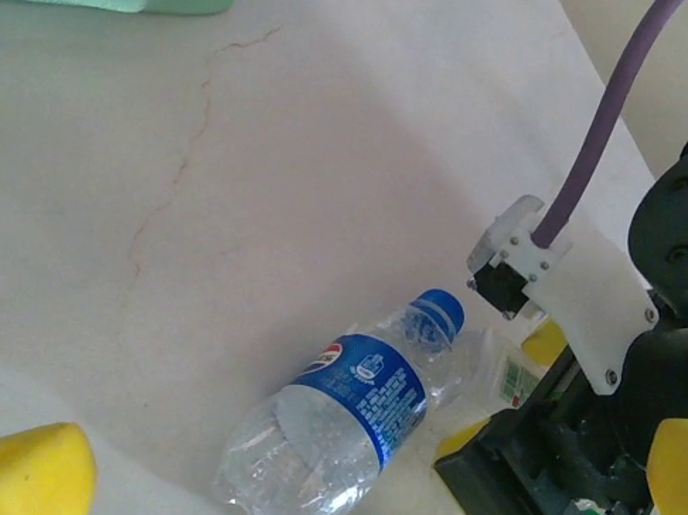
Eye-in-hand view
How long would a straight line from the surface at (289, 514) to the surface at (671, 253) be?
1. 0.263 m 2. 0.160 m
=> 2
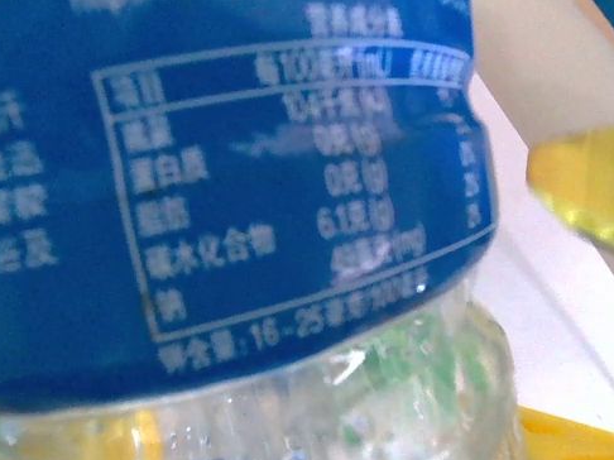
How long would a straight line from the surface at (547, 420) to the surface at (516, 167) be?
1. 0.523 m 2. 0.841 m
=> 1
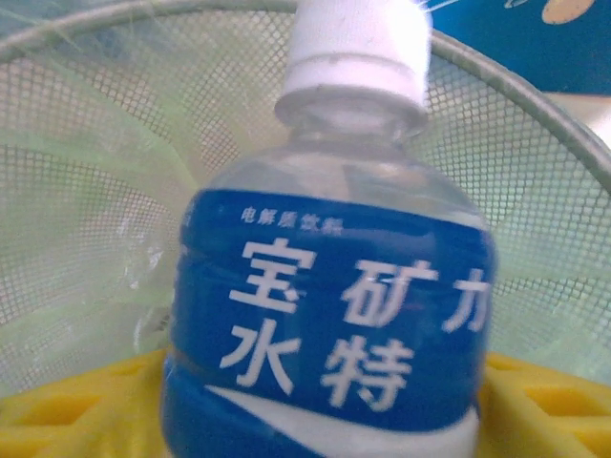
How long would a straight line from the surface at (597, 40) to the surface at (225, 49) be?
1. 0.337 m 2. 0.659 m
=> 1
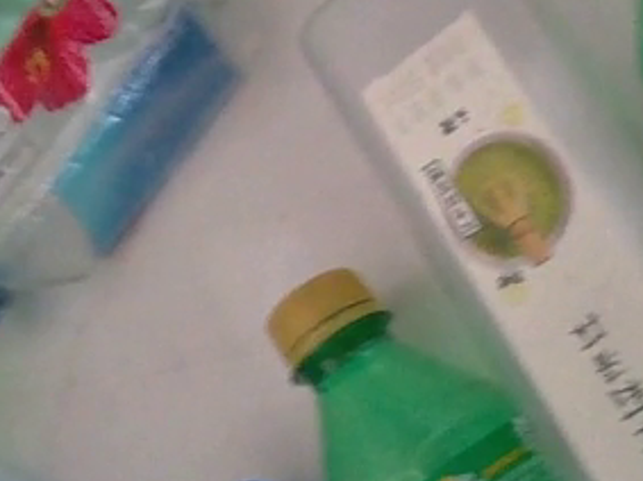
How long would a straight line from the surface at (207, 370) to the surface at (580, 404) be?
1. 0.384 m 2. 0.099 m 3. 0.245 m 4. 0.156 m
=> 4
